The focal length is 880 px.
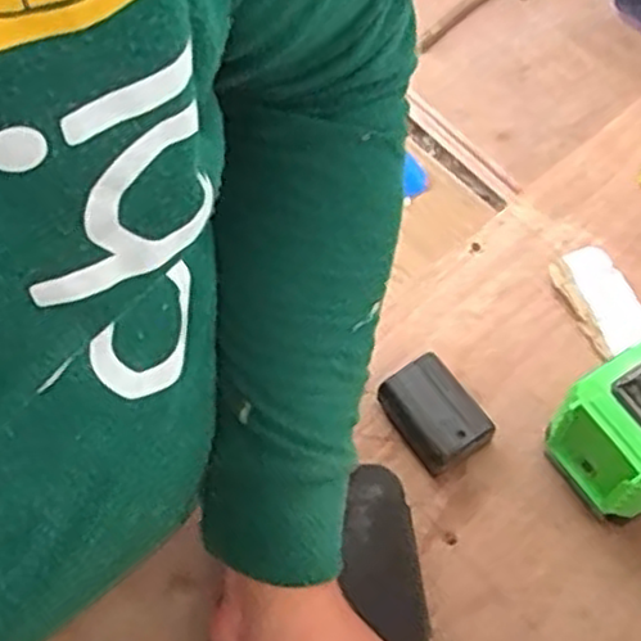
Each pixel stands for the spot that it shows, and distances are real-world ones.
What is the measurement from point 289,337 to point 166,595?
9.93 inches

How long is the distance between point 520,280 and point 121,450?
43.2 cm

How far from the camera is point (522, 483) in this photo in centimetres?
59.2

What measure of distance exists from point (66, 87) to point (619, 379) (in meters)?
0.402

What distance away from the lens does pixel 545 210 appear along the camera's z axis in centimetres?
70.9

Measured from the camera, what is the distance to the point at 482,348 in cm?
63.0

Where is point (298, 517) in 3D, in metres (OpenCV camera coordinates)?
(-0.010, 0.088, 0.397)

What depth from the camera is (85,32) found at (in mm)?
190

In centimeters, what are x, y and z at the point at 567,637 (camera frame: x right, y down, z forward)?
(15.3, 19.7, 54.5)

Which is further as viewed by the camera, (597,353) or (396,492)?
(597,353)

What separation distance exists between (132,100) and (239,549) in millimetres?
259

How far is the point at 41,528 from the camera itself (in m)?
0.289

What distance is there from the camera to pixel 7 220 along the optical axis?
21.7 centimetres

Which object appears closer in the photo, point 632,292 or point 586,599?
point 586,599

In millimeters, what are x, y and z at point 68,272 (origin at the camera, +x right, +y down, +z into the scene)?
(-69, -13, 245)

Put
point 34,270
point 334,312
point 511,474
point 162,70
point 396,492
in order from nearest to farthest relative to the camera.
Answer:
point 162,70
point 34,270
point 334,312
point 396,492
point 511,474

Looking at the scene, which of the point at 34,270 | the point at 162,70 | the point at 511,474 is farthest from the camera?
the point at 511,474

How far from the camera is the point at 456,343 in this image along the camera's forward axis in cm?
63.8

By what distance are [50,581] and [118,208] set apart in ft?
0.500

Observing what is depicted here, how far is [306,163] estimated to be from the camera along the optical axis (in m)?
0.362

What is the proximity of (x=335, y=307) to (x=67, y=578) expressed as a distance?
153 mm

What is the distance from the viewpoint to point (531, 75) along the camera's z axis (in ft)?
5.641

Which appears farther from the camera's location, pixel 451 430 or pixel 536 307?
pixel 536 307
